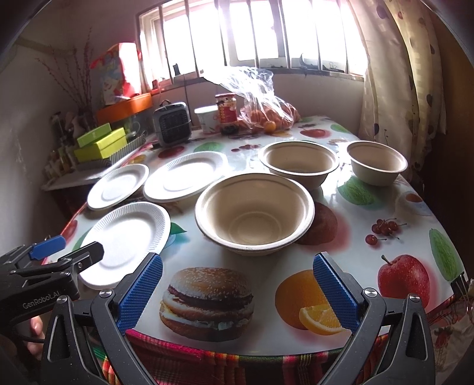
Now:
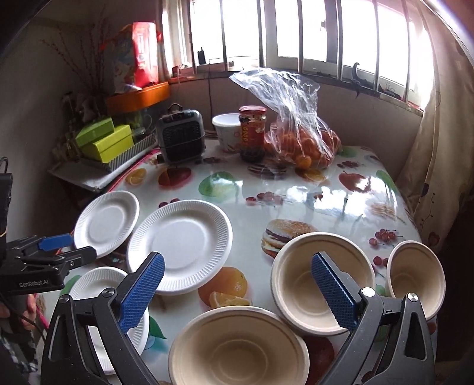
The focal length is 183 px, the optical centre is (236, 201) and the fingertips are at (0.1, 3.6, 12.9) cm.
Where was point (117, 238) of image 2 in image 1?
[132, 189]
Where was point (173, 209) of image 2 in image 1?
[177, 161]
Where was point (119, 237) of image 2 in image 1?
[134, 187]
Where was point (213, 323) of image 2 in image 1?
[226, 189]
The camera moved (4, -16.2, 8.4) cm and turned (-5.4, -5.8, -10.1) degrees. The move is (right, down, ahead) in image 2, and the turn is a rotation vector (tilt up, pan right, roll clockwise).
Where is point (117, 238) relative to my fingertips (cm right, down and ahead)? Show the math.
Same point in image 1: (132, 189)
Lens distortion: too large to triangulate
Depth ~ 27.5 cm
Right of the camera ~ -21.5 cm
Down from the camera ~ 6.9 cm
Offset = (right, down, depth) - fingertips = (-21.5, 6.9, 27.5) - (0.1, 3.6, 12.9) = (-21.6, 3.3, 14.6) cm
Between the fingers? no
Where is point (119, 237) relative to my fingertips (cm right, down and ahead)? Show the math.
Same point in image 1: (134, 187)
Lens distortion: too large to triangulate
Depth ~ 27.5 cm
Right of the camera ~ -21.2 cm
Down from the camera ~ 6.7 cm
Offset = (right, down, depth) - fingertips = (-21.2, 6.7, 27.5) - (0.1, 3.6, 12.9) = (-21.3, 3.1, 14.6) cm
Between the fingers? no
